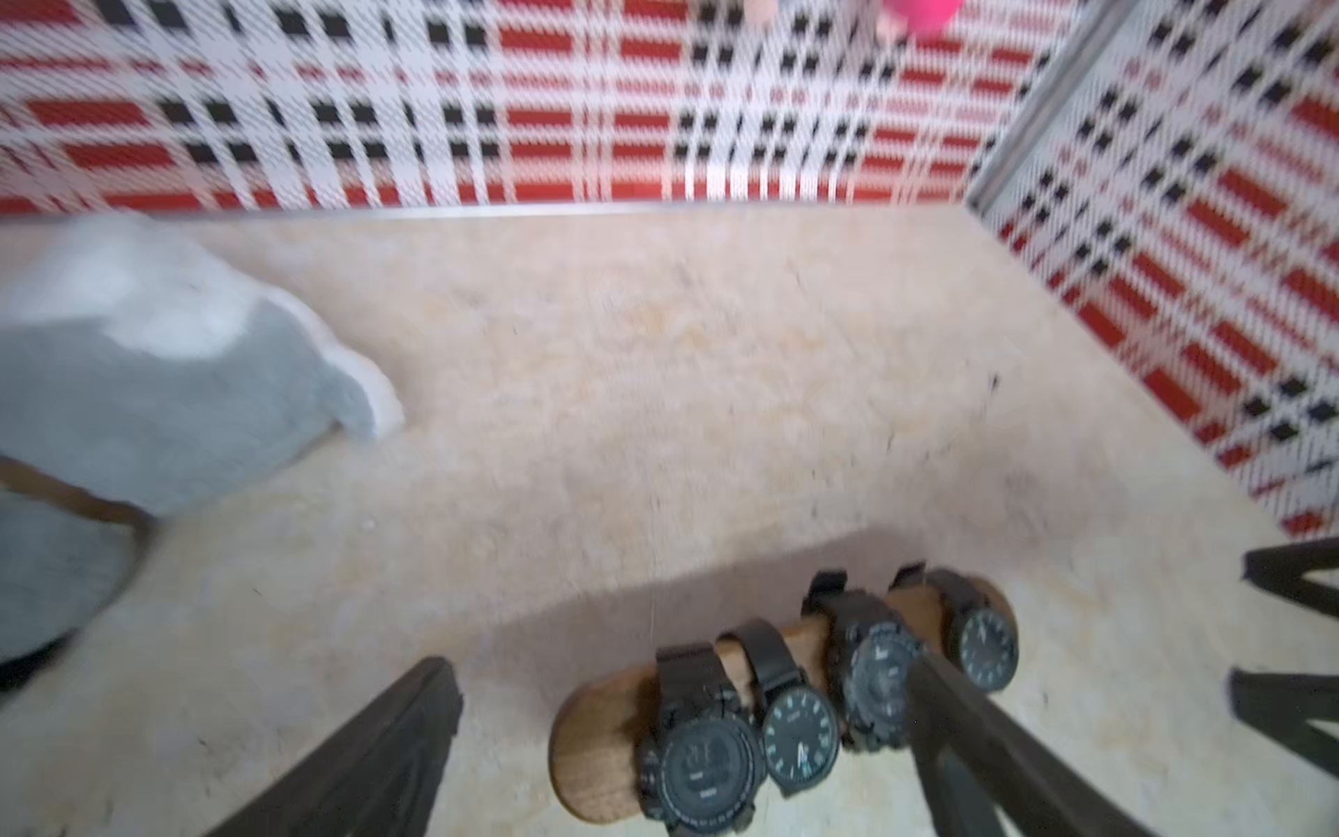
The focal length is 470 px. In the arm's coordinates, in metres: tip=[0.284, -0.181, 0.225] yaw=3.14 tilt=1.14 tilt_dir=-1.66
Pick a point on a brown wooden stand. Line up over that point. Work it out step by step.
Brown wooden stand: pixel (607, 716)
Where the gripper would land: (619, 743)
Gap right in the image ≈ -0.006 m
Gap up in the image ≈ 0.009 m
Image right, in the arm's axes = (cos(yaw), sin(yaw)) = (cos(3.14), sin(3.14)) = (-1.000, 0.002)
Image up, in the arm's axes = (-sin(yaw), cos(yaw)) = (-0.002, -1.000)
Move = gap right × image right + gap up × image up = -0.006 × (-1.000, 0.002) + 0.009 × (-0.002, -1.000) = (0.006, -0.009) m
New position = tip + move = (0.284, -0.181) + (0.006, -0.009) = (0.290, -0.190) m
Length of the move = √(0.006² + (-0.009)²) = 0.011 m
Lined up before the move (within 0.02 m)? 0.011 < 0.02, so yes
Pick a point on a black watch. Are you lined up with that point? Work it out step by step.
Black watch: pixel (699, 759)
Where the gripper would land: (619, 743)
Gap right in the image ≈ 0.031 m
Gap up in the image ≈ -0.005 m
Image right, in the arm's axes = (cos(yaw), sin(yaw)) = (cos(3.14), sin(3.14)) = (-1.000, 0.002)
Image up, in the arm's axes = (-sin(yaw), cos(yaw)) = (-0.002, -1.000)
Move = gap right × image right + gap up × image up = 0.031 × (-1.000, 0.002) + (-0.005) × (-0.002, -1.000) = (-0.031, 0.005) m
New position = tip + move = (0.284, -0.181) + (-0.031, 0.005) = (0.253, -0.176) m
Length of the move = √((-0.031)² + 0.005²) = 0.031 m
Lined up (within 0.02 m)? 0.031 ≥ 0.02, so no
